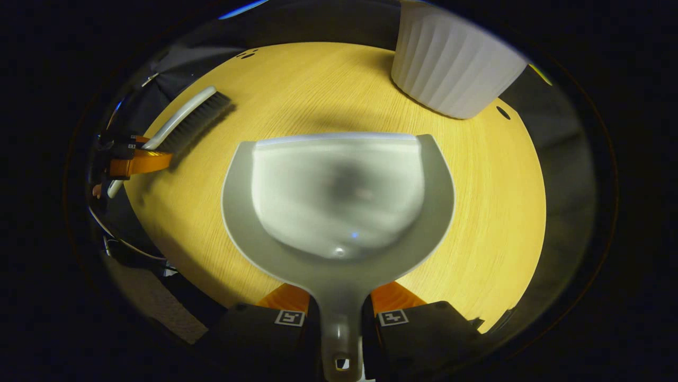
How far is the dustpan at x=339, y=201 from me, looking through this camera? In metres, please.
0.160 m
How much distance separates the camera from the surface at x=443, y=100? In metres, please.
0.174 m
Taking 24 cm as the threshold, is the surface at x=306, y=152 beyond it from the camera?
No
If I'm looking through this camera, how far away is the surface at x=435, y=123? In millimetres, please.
205 mm
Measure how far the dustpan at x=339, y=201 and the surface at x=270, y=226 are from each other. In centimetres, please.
7.3 cm
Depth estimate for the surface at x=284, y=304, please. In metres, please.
0.081 m
